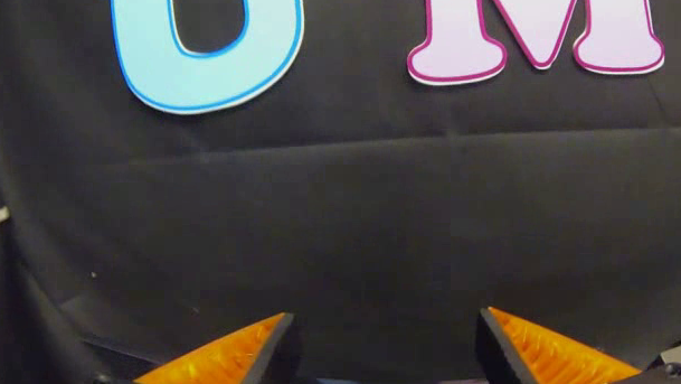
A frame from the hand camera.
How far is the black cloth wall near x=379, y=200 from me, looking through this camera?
0.468 metres
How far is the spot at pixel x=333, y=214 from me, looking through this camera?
0.485 metres
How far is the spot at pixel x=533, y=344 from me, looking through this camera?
0.104 metres
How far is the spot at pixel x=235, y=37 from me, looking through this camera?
0.397 metres
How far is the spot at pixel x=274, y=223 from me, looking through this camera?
0.505 metres
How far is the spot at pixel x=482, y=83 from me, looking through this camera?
0.384 metres
